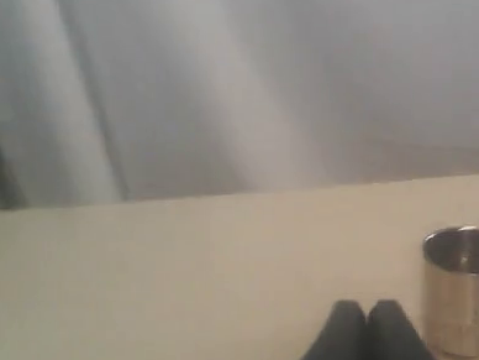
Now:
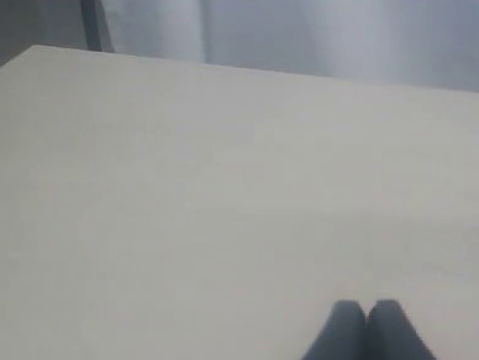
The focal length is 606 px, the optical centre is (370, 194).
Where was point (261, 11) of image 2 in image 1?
[164, 137]
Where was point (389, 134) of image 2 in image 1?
[302, 242]
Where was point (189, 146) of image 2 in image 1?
[105, 297]
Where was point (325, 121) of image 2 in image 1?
[239, 242]
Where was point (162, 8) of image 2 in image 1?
[64, 151]
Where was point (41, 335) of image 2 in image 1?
out of view
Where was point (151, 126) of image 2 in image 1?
[64, 284]
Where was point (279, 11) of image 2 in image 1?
[182, 134]
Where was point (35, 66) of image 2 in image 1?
out of view
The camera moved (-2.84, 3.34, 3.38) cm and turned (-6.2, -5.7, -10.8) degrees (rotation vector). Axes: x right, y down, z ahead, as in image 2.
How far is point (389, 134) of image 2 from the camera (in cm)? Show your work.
In image 1: (302, 242)
Lens distortion: small
Without the rotation = (302, 242) rotated by (6.2, 5.7, 10.8) degrees = (361, 169)
Disparity in y = 169 - 134 = 35 px
Pixels from centre = 169 - 194 = -25 px
Depth = (focal length · move down - pixels from centre · move ahead) / disparity = (606 · 3.34 - (-25) · 3.38) / 35 = (2024.04 - (-84.5)) / 35 = 2108.54 / 35 = 60.2 cm
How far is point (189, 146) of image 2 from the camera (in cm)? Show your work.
In image 1: (105, 297)
Lens distortion: small
Without the rotation = (105, 297) rotated by (6.2, 5.7, 10.8) degrees = (168, 185)
Disparity in y = 185 - 146 = 39 px
Pixels from centre = 185 - 194 = -9 px
Depth = (focal length · move down - pixels from centre · move ahead) / disparity = (606 · 3.34 - (-9) · 3.38) / 39 = (2024.04 - (-30.42)) / 39 = 2054.46 / 39 = 52.7 cm
